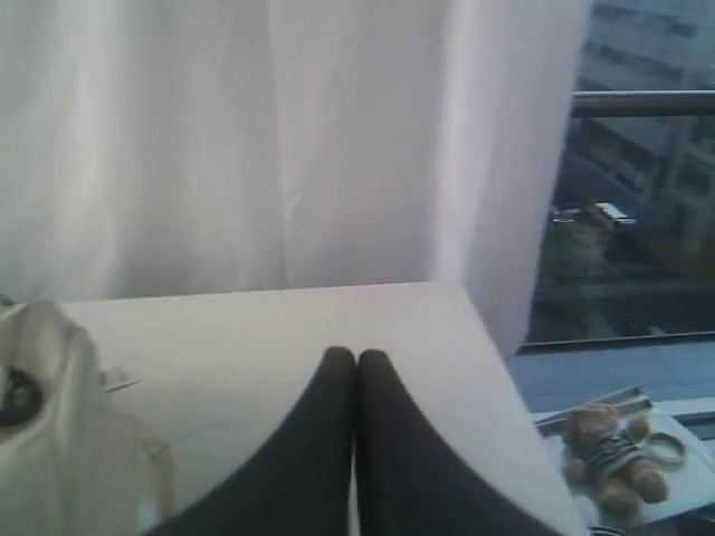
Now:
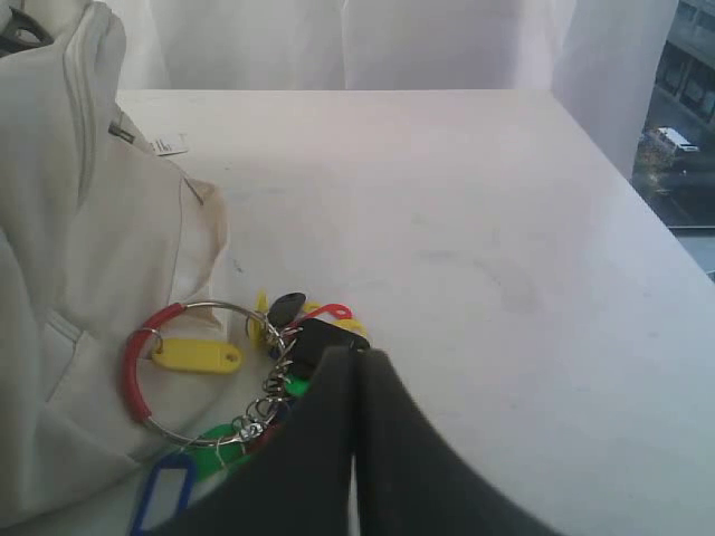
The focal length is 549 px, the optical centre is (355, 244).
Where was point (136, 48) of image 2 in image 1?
[100, 260]
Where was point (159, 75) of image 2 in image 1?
[119, 279]
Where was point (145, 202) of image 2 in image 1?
[114, 482]
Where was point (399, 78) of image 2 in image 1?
[336, 270]
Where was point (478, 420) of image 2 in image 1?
out of view
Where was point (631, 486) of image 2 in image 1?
out of view
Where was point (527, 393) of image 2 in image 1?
out of view
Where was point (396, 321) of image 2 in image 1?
out of view
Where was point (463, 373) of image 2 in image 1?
out of view
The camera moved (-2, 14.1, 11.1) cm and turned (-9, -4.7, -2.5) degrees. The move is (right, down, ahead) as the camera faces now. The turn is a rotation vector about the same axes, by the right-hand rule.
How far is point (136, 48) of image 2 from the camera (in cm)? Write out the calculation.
Same point in image 1: (100, 260)
Lens distortion: small
Without the rotation = (100, 260) rotated by (9, 4.7, 2.5) degrees = (152, 164)
Shift in y = 164 - 48 = 116 px
Pixels from centre = 164 - 244 = -80 px
Depth = (focal length · move down - pixels from centre · move ahead) / shift = (549 · 14.1 - (-80) · 11.1) / 116 = (7740.9 - (-888)) / 116 = 8628.9 / 116 = 74.4 cm
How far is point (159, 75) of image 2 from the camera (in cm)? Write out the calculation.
Same point in image 1: (119, 279)
Lens distortion: small
Without the rotation = (119, 279) rotated by (9, 4.7, 2.5) degrees = (171, 184)
Shift in y = 184 - 75 = 109 px
Pixels from centre = 184 - 244 = -60 px
Depth = (focal length · move down - pixels from centre · move ahead) / shift = (549 · 14.1 - (-60) · 11.1) / 109 = (7740.9 - (-666)) / 109 = 8406.9 / 109 = 77.1 cm
